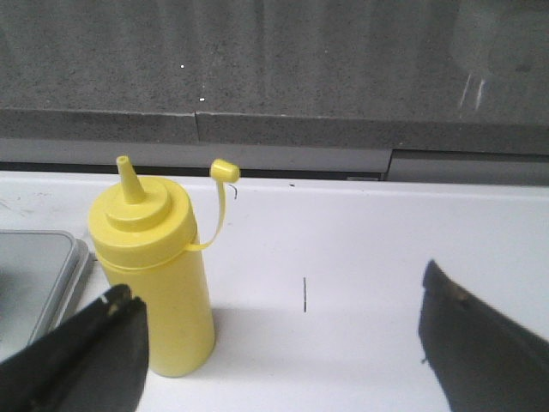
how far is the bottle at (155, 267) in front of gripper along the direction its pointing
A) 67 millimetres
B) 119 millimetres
B
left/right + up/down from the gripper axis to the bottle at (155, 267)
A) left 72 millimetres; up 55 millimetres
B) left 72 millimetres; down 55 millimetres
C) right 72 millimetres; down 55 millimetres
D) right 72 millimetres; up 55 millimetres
B
